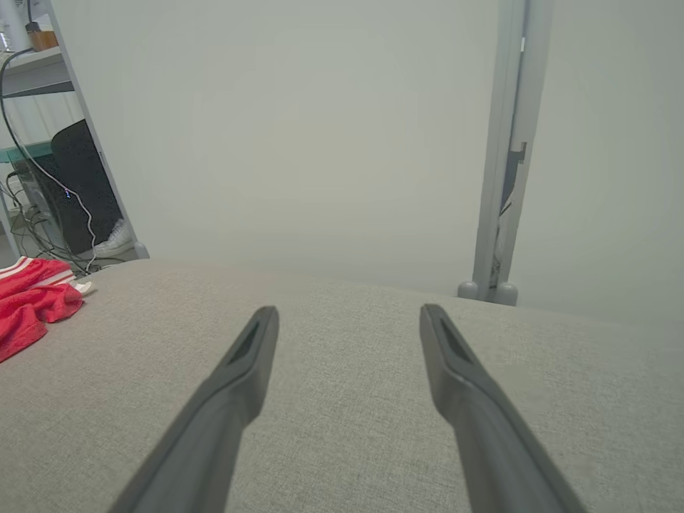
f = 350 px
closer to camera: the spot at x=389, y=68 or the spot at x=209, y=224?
spot at x=389, y=68
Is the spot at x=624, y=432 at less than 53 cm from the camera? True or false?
True
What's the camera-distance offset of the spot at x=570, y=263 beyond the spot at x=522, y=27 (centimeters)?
10.0
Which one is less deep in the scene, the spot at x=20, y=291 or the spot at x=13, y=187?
spot at x=20, y=291
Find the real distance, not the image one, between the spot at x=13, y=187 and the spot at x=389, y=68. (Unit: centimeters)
194.1
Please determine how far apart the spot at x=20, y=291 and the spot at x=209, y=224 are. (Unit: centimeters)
51.0
